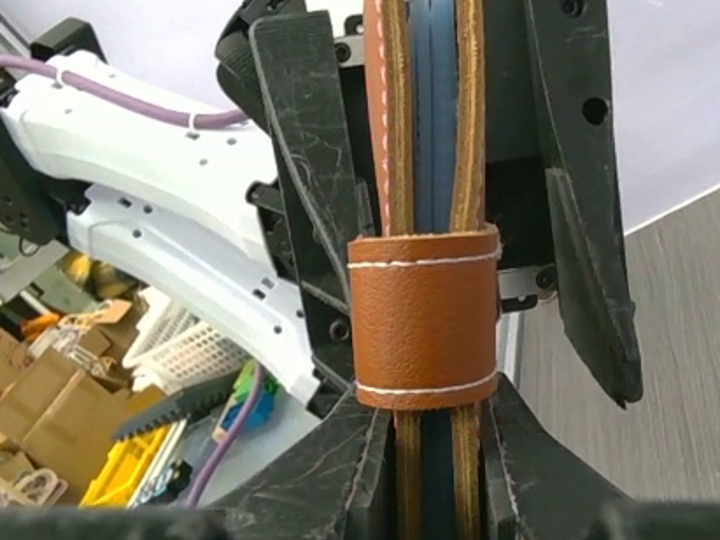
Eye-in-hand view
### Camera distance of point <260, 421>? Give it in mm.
829

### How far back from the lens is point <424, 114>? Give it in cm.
10.2

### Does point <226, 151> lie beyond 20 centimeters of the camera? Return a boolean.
True

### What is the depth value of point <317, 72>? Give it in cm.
20.7

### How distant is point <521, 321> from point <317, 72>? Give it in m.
0.511

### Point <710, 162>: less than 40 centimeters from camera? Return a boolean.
False

